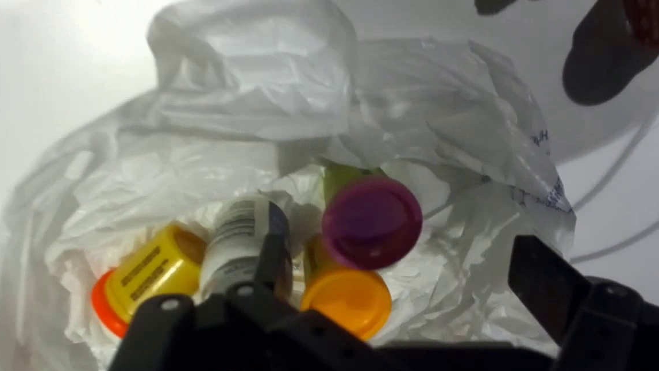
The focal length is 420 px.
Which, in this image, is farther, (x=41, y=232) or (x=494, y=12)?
(x=494, y=12)

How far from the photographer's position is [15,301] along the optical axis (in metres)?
0.212

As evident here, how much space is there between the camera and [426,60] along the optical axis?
20.1 cm

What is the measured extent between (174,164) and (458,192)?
0.168 meters

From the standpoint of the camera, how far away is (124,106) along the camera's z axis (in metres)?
0.224

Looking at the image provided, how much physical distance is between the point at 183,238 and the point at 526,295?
6.96 inches

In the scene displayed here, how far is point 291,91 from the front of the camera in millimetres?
183

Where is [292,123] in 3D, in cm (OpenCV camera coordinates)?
(-1.7, -2.8, 18.8)

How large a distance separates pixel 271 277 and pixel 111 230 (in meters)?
0.147

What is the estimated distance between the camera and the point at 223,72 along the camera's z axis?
17.8 centimetres

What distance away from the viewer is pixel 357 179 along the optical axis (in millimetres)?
206

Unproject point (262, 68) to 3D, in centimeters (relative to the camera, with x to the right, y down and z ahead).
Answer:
(-2.9, -5.0, 18.1)

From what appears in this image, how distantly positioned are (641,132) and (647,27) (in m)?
0.075

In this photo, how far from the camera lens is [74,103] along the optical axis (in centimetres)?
22.0

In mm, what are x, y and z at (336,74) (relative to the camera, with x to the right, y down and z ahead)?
(3, -48, 183)

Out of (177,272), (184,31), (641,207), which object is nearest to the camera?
(184,31)

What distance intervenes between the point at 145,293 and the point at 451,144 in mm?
181

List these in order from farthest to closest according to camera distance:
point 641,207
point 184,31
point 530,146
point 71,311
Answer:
point 641,207 > point 71,311 > point 530,146 > point 184,31

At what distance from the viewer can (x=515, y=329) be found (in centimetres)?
22.8

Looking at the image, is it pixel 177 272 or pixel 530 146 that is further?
pixel 177 272

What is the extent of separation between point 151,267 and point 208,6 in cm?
13.7

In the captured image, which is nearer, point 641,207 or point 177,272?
point 177,272

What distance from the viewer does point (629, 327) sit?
0.094 m
